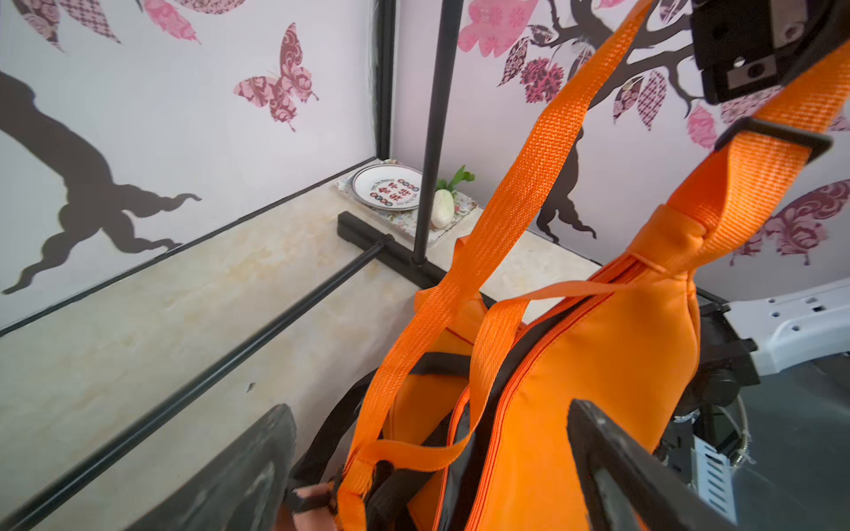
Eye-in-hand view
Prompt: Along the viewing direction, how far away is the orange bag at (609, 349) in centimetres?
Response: I'd estimate 20.5 centimetres.

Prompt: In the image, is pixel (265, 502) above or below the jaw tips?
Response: In the image, pixel (265, 502) is below the jaw tips.

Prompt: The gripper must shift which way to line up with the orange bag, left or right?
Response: It's right for the orange bag.

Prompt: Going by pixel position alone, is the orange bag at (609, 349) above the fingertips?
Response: Yes.

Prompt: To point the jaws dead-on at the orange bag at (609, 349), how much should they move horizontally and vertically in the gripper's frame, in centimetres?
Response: Go 12.5 centimetres to the right and 5.9 centimetres down.

